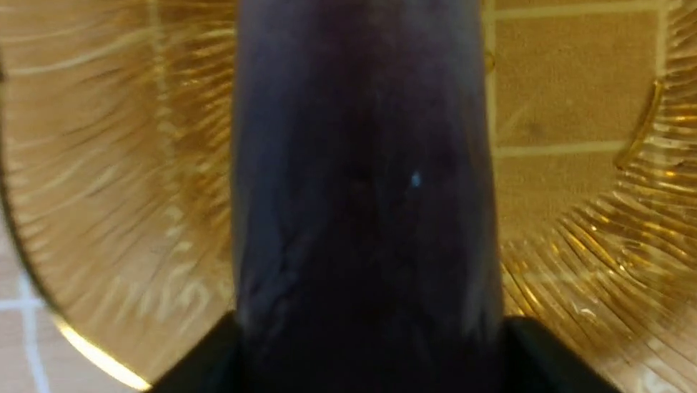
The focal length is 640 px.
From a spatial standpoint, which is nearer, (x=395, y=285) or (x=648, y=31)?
(x=395, y=285)

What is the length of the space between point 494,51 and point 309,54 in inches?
3.88

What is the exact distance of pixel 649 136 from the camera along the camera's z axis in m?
0.185

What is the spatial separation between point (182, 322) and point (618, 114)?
143mm

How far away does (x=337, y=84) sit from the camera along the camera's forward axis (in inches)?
3.79

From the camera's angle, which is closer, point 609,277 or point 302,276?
point 302,276

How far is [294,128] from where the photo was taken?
0.098 meters

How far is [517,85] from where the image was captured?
18.4cm

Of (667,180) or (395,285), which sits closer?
(395,285)

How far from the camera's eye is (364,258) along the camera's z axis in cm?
9.5

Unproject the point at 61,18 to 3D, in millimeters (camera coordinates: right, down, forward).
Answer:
(-77, -48, 177)

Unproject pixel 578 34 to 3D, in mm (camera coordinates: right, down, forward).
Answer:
(64, -45, 180)

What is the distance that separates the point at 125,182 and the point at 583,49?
0.135 meters

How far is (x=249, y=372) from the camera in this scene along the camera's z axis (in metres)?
0.101

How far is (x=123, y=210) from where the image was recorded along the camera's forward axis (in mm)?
189

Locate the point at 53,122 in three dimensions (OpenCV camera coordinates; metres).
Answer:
(-0.083, -0.021, 0.185)

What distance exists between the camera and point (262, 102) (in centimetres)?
10.1

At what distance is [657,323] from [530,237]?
0.145 ft

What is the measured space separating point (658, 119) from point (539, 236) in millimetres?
47

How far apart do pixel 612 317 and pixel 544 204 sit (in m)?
0.040

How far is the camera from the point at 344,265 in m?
0.095
